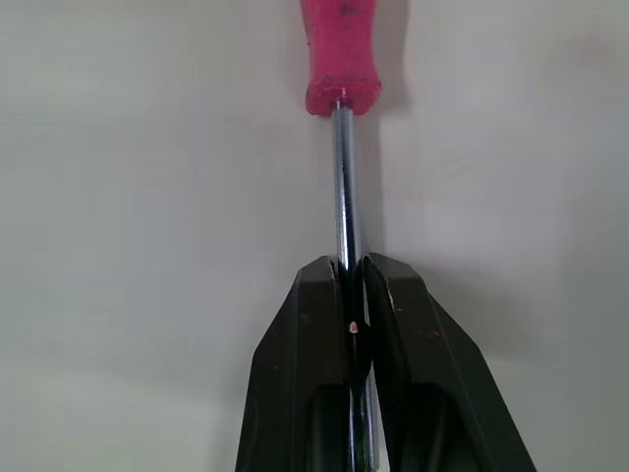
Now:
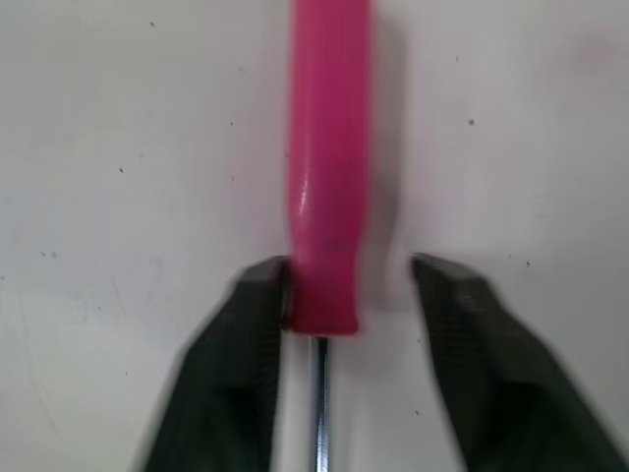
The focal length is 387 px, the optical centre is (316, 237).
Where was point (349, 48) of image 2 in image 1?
out of view
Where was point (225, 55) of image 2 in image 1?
out of view
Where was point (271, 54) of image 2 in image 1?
out of view
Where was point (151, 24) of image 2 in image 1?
out of view
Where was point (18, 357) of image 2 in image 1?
out of view
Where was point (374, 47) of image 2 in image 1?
out of view
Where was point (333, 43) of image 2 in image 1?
out of view
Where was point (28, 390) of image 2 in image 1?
out of view
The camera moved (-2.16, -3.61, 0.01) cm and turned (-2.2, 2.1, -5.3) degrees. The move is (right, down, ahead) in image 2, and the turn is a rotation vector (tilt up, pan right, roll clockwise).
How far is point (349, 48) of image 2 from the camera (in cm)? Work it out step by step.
Match in image 1: out of view, so can't triangulate
Depth by eye ≈ 9.6 cm
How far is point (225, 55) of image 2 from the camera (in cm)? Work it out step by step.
Match in image 1: out of view, so can't triangulate
Depth by eye ≈ 9.9 cm
